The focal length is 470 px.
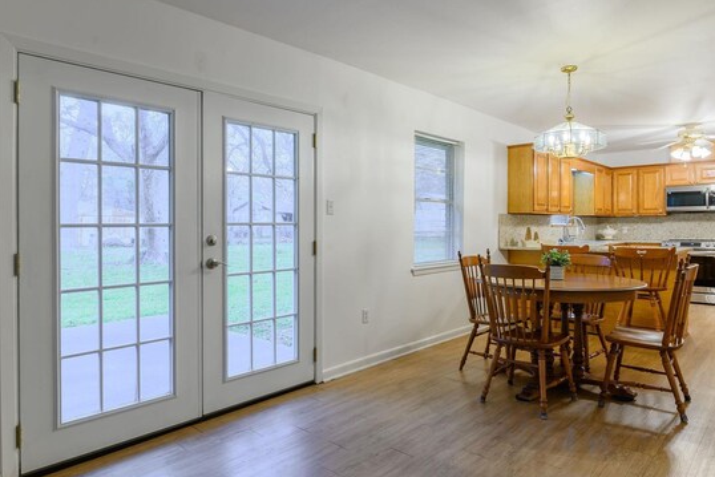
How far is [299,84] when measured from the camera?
11.2 ft

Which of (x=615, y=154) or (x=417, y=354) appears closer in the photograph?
(x=417, y=354)

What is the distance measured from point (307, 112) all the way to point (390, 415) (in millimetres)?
2170

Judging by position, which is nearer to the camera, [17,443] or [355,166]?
[17,443]

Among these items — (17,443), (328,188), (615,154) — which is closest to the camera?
(17,443)

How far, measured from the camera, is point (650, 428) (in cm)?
266

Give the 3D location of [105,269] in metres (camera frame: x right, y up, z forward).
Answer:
(-1.33, -0.16, 2.53)

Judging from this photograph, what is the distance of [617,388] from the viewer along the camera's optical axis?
315cm

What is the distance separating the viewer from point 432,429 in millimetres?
2723

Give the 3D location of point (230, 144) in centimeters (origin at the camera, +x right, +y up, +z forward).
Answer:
(-82, 61, 305)

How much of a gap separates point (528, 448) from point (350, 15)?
8.83ft

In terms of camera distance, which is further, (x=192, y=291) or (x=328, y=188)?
(x=328, y=188)

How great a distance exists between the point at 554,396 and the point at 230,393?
7.17 ft

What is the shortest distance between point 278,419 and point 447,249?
2.74m

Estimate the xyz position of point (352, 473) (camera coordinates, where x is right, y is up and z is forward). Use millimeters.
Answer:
(-20, -1129, 2272)

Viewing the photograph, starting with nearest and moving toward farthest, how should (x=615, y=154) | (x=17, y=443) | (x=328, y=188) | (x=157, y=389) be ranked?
(x=17, y=443), (x=157, y=389), (x=328, y=188), (x=615, y=154)

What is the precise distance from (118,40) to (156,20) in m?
0.27

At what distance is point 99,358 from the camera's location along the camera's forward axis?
2530mm

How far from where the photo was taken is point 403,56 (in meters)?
3.52

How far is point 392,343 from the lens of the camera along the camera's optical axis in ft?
13.8

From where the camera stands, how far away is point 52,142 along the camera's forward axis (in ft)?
7.71

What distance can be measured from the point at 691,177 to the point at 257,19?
702 centimetres

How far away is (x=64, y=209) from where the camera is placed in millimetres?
2405
